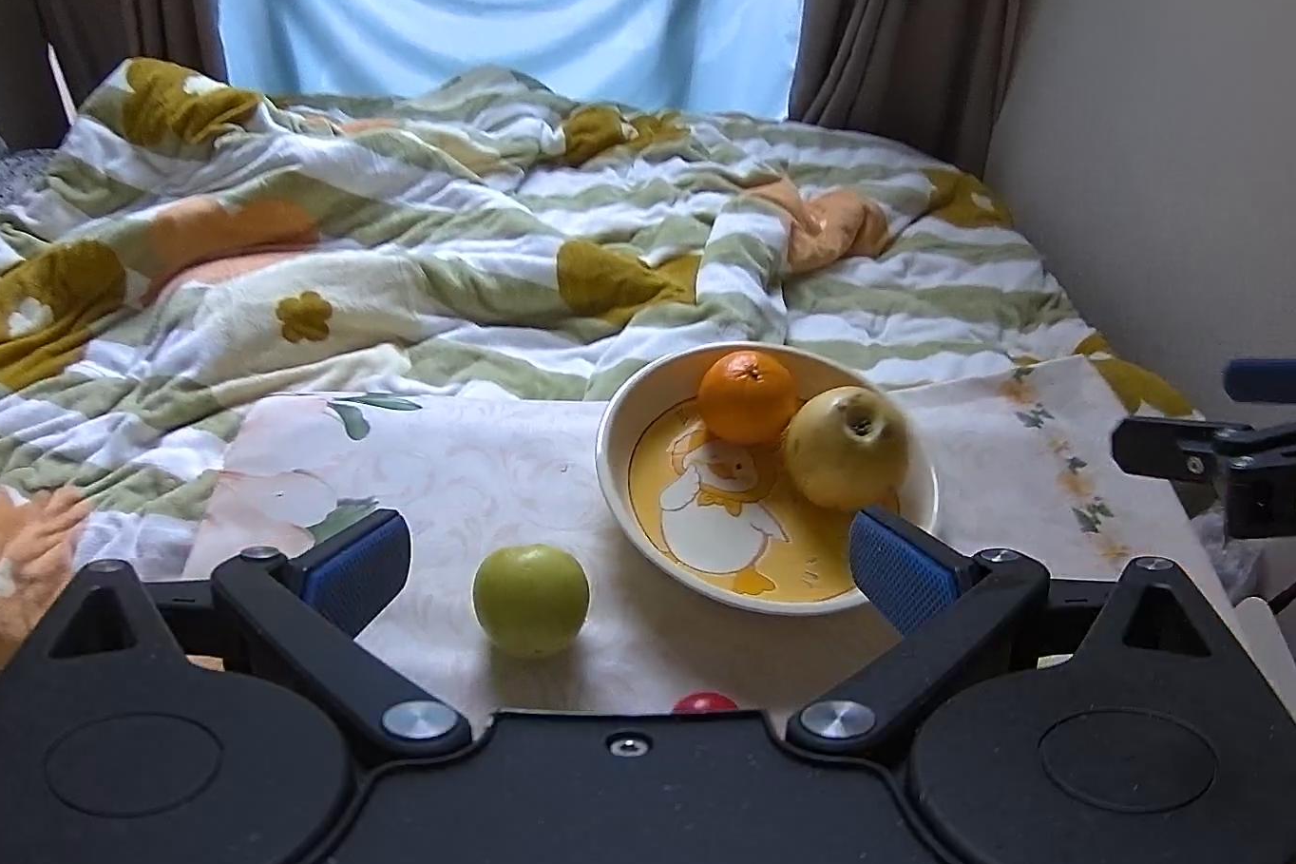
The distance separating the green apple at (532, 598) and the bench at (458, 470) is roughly 0.13 m.
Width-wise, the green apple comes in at 0.05 m.
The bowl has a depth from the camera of 0.38 m.
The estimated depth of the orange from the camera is 0.40 m.
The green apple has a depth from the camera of 0.30 m.
